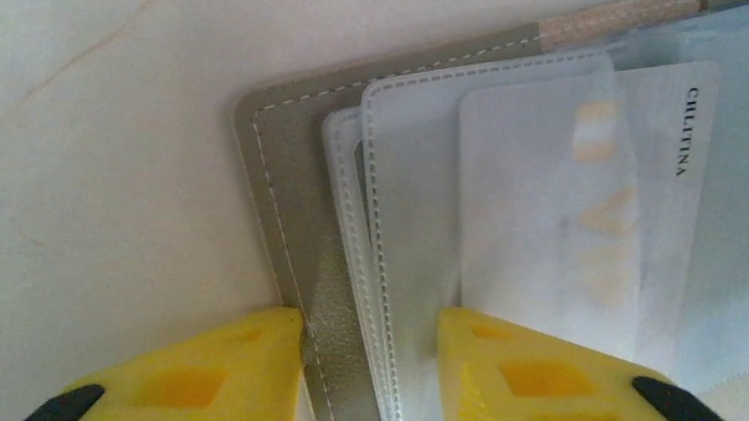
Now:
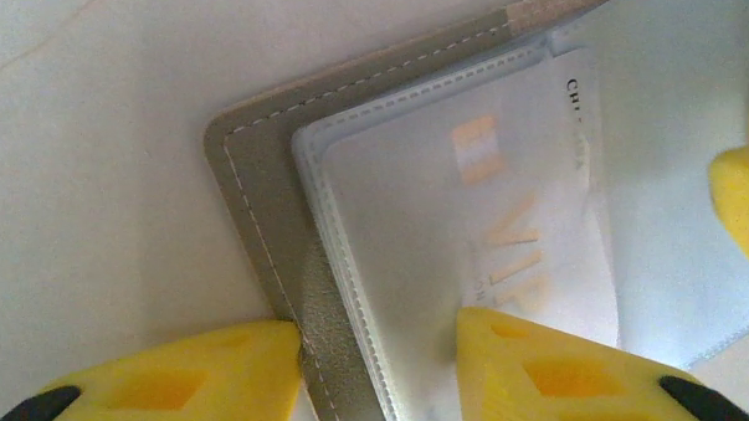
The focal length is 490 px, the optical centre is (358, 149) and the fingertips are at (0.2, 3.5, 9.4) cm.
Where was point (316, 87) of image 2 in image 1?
[348, 75]
